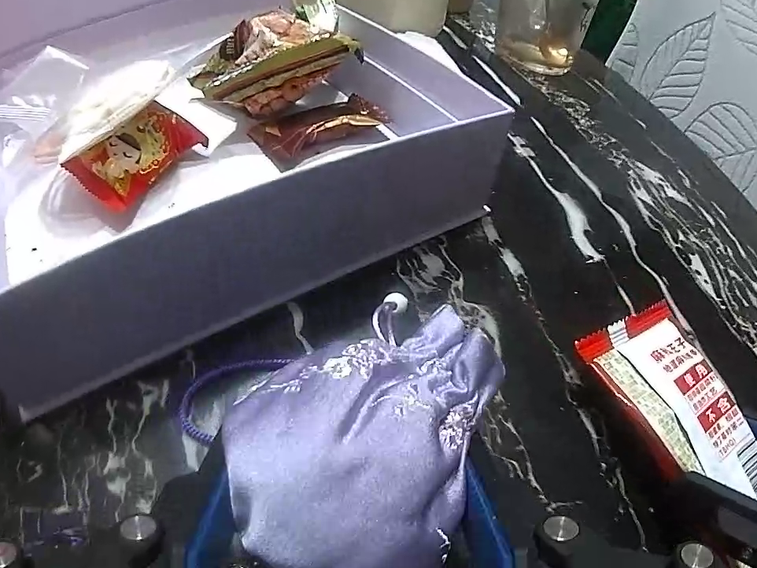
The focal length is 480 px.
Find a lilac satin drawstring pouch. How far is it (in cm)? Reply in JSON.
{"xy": [344, 453], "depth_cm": 8.8}
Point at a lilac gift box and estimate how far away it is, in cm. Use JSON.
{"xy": [90, 293], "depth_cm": 12.9}
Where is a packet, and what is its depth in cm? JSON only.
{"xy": [689, 418], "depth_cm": 13.8}
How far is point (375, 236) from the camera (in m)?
0.188
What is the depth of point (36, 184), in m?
0.219
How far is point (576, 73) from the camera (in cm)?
35.9
